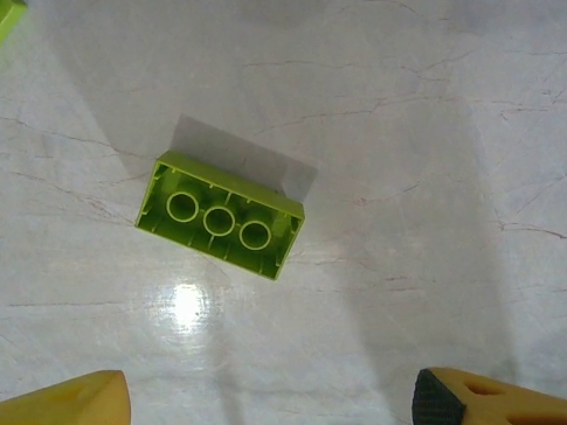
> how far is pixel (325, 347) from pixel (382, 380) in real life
4 centimetres
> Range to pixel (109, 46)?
19 centimetres
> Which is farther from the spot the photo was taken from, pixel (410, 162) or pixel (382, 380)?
pixel (382, 380)
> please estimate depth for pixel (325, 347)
23 centimetres
